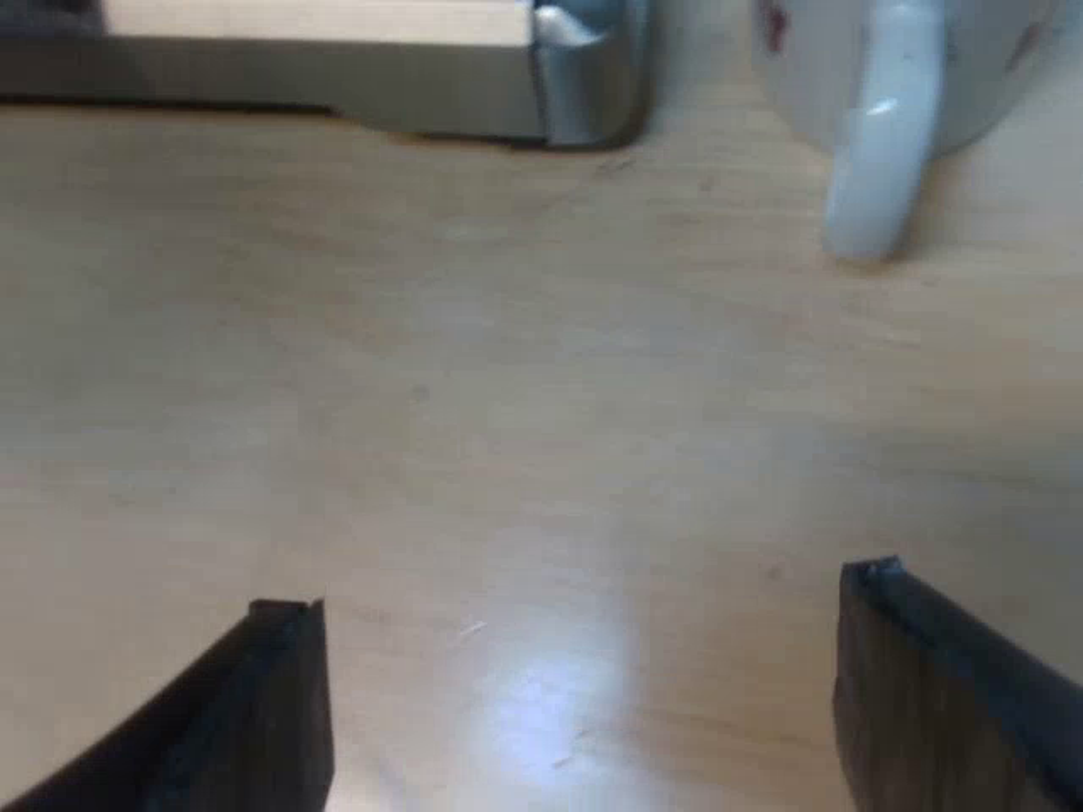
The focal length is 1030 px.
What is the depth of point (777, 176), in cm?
30.6
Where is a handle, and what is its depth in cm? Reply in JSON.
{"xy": [882, 156], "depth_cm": 22.4}
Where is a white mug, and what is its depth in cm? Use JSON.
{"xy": [889, 83], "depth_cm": 22.1}
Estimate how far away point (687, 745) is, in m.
0.280
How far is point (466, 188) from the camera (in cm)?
32.0
